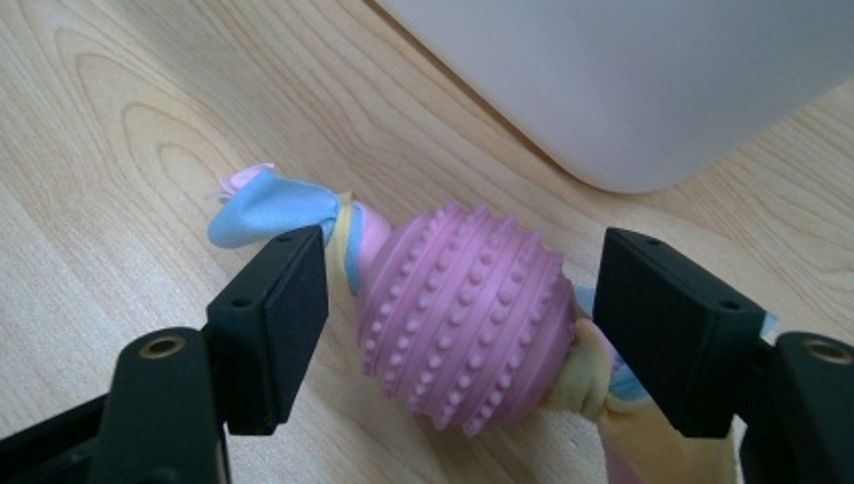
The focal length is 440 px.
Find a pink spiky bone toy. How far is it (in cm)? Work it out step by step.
Pixel: (478, 347)
Edges: (411, 407), (545, 249)
Size in pixels = √((545 − 411)² + (407 − 249)²) = 207 px
Physical size ≈ 4.3 cm
Depth = focal length × physical size ÷ size in pixels = 440 × 4.3 ÷ 207 = 9.1 cm
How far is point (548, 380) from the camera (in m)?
0.088
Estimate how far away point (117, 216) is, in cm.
14.6
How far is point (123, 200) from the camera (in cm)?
14.8
